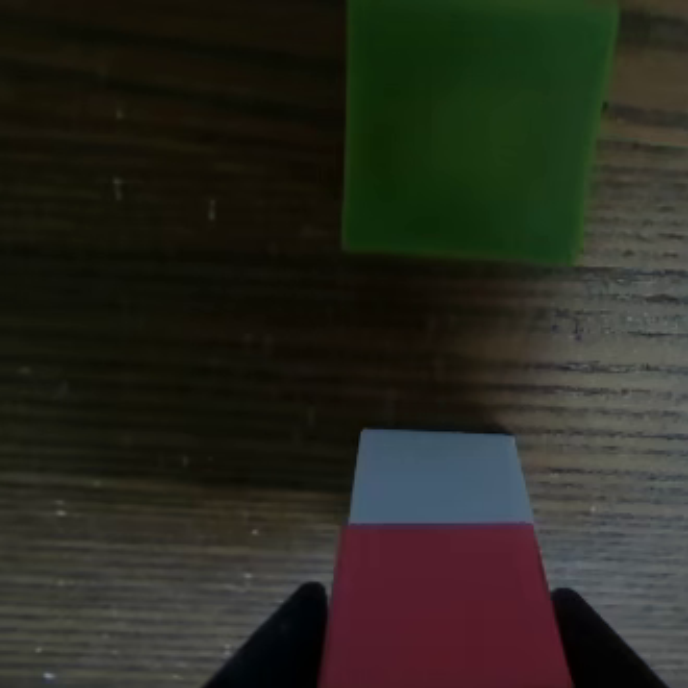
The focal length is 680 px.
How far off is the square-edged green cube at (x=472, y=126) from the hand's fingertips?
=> About 6.7 cm
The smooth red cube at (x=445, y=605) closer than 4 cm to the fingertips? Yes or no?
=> Yes
